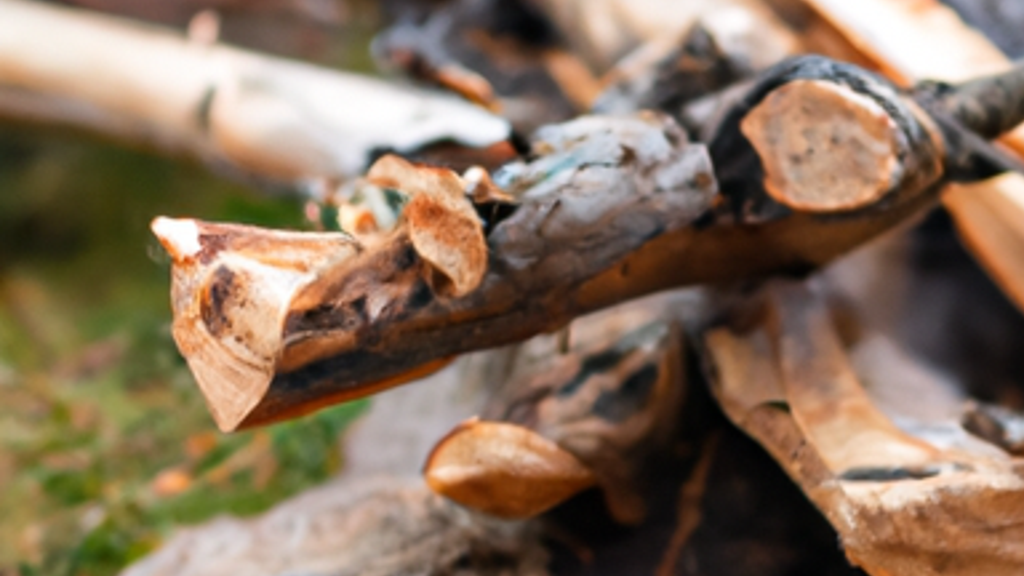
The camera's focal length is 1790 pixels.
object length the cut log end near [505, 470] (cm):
6
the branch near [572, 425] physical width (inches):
3
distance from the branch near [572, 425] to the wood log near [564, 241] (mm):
96
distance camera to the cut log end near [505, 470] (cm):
64
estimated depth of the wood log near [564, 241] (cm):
60
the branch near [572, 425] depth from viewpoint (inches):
26
